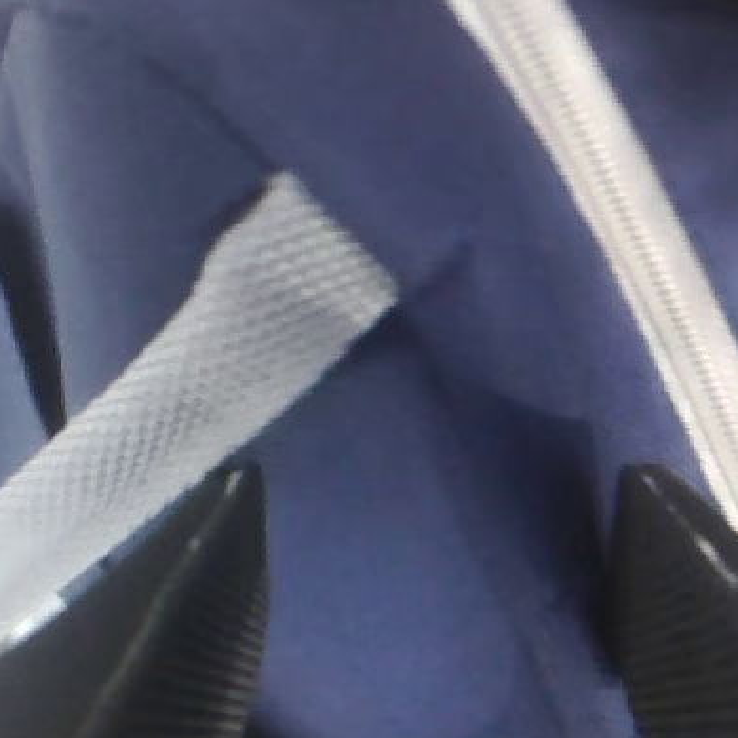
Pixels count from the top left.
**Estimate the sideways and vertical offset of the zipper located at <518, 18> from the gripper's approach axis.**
Right: 10 millimeters, then up: 62 millimeters.

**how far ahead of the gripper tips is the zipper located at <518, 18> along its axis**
23 millimeters.

